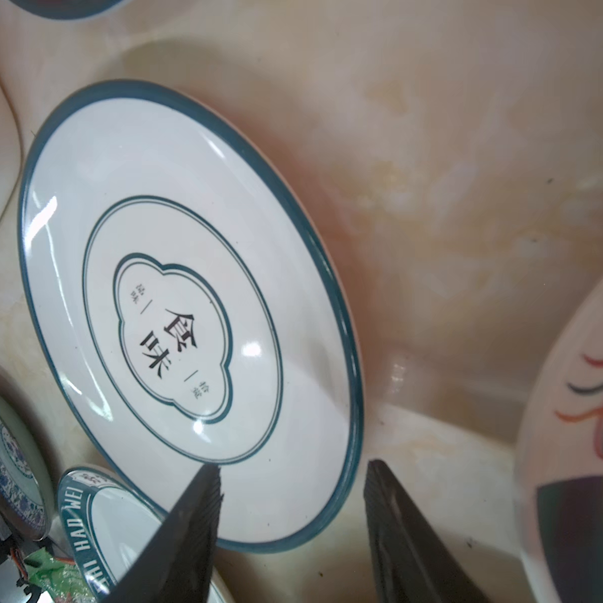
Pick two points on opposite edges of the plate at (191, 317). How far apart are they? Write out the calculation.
Physical size ≈ 18.3 cm
Edges: (87, 88), (295, 546)
Size in the image = √((295 − 87)² + (546 − 88)²) = 503 px
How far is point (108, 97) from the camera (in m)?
0.115
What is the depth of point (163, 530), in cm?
6.9
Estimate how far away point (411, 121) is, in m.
0.086
